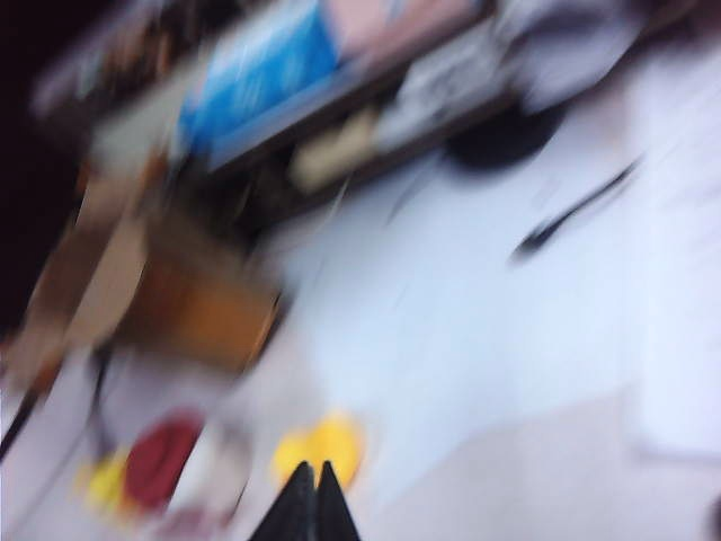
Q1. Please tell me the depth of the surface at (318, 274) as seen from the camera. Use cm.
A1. 47.5 cm

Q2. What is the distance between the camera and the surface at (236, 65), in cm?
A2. 45.9 cm

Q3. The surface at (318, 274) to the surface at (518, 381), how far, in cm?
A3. 23.8 cm

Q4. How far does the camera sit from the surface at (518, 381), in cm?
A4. 28.3 cm

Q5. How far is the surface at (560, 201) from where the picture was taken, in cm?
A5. 35.4 cm

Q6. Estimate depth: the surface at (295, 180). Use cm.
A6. 50.7 cm

